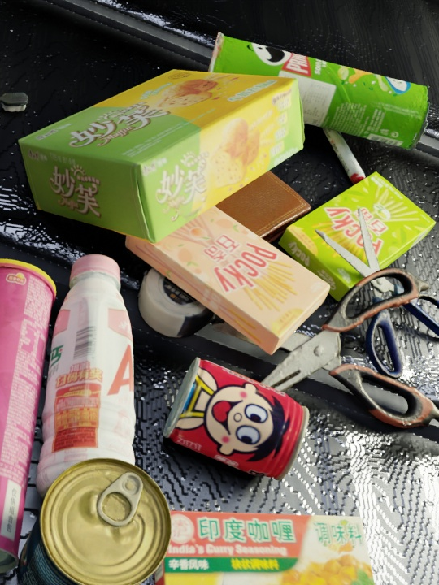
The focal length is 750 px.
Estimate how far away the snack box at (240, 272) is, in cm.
62.8
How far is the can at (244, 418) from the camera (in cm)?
56.3
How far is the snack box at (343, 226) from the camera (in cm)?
74.8
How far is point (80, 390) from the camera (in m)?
0.521
